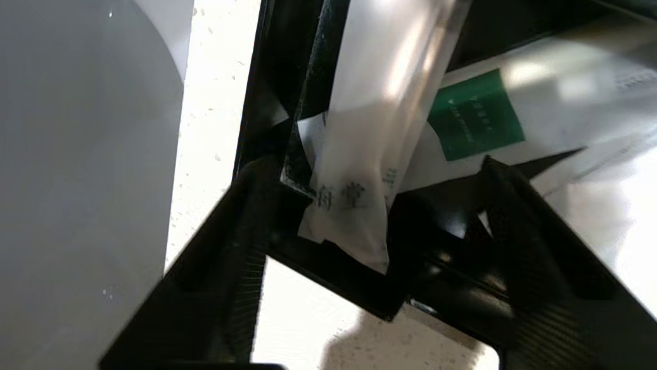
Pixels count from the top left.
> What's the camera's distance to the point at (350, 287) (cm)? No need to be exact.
16 cm from the camera.
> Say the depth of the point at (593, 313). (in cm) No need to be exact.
The point at (593, 313) sits about 7 cm away.
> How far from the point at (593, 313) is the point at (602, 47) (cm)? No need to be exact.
About 8 cm, straight-line.
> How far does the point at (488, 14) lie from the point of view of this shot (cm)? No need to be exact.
That's 13 cm.
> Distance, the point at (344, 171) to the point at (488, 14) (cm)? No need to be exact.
I'd say 7 cm.
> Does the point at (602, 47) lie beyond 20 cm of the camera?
No
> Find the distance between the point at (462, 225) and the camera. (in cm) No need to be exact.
Roughly 16 cm.
